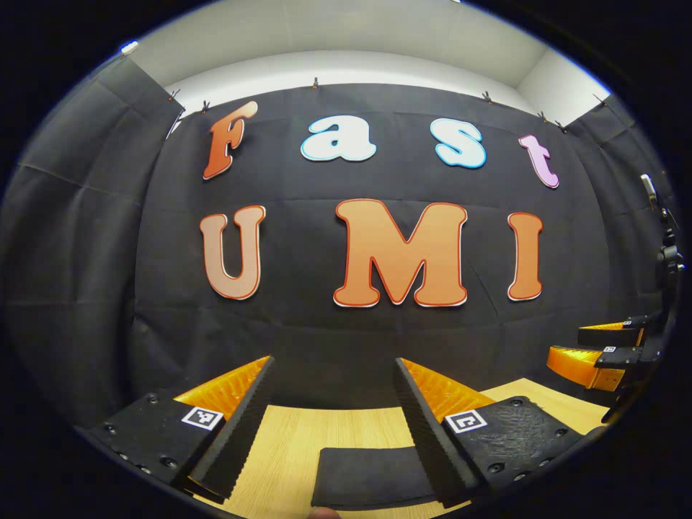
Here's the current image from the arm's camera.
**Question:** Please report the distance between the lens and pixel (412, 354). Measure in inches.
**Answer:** 18.2

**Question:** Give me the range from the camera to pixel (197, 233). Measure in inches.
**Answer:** 20.7

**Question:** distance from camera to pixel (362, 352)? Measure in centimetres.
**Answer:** 47.2

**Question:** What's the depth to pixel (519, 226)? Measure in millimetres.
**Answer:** 433

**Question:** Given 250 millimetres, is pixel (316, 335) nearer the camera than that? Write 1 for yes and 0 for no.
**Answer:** 0

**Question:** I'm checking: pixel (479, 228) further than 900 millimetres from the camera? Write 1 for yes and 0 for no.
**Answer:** 0

